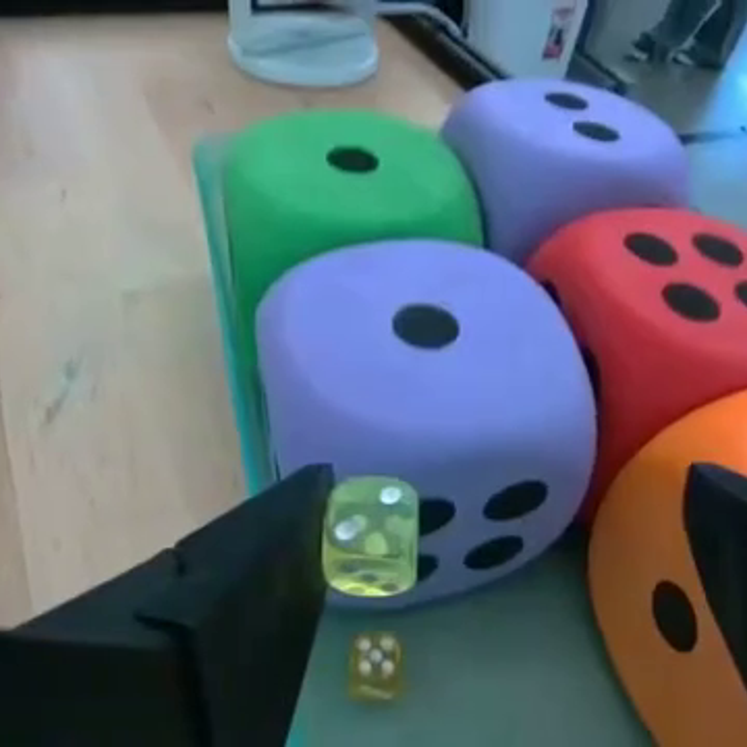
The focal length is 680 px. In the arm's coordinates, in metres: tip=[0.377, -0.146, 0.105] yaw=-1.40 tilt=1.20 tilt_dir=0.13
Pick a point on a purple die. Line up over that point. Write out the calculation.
Purple die: at (428, 391)
Where the gripper would land: (433, 742)
Error right in the picture ≈ -0.011 m
Error up in the picture ≈ 0.047 m
Picture right, in the arm's axes = (cos(yaw), sin(yaw)) = (cos(-1.40), sin(-1.40)) = (0.170, -0.985)
Picture up, in the arm's axes = (-sin(yaw), cos(yaw)) = (0.985, 0.170)
Move = error right × picture right + error up × picture up = -0.011 × (0.170, -0.985) + 0.047 × (0.985, 0.170) = (0.044, 0.019) m
Goal = tip + move = (0.377, -0.146) + (0.044, 0.019) = (0.421, -0.127) m
Length of the move = √(0.044² + 0.019²) = 0.048 m
Lined up already (within 0.02 m)? 0.048 ≥ 0.02, so no
